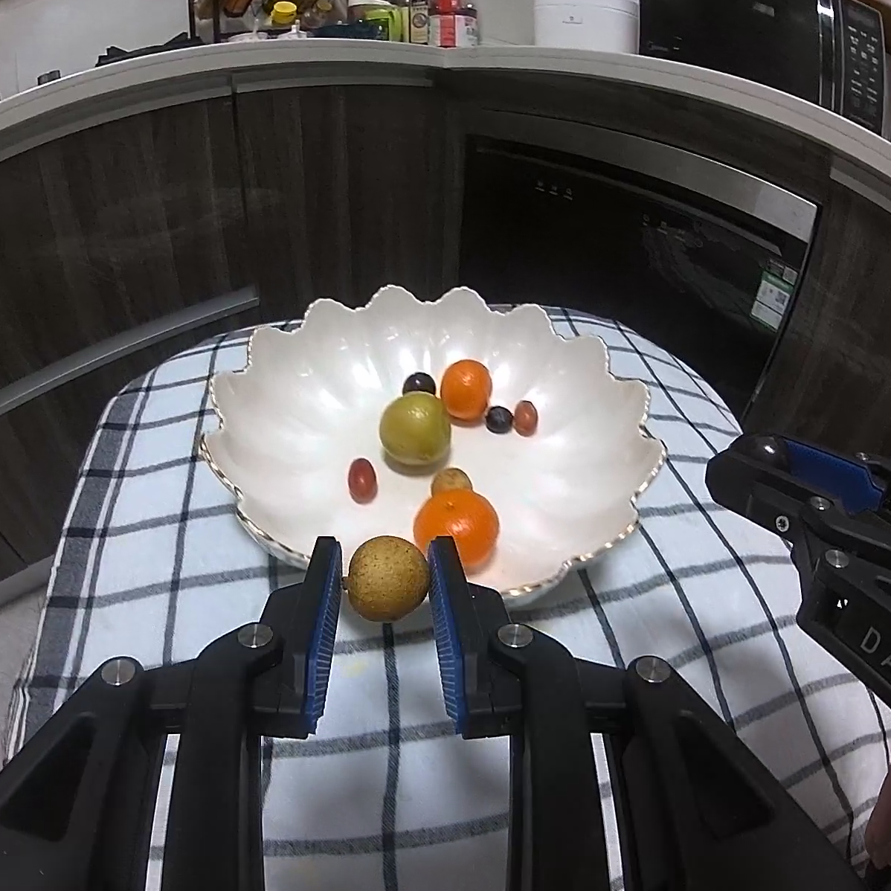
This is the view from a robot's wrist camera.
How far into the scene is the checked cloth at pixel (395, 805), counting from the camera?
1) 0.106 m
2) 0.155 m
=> 2) 0.155 m
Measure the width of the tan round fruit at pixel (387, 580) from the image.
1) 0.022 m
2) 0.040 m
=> 1) 0.022 m
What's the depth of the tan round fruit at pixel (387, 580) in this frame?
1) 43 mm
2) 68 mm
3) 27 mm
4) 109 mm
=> 4) 109 mm
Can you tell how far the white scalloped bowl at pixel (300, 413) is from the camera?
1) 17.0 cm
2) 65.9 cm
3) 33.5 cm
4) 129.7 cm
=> 3) 33.5 cm
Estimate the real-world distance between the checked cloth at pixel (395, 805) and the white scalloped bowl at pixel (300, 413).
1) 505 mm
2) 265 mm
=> 2) 265 mm
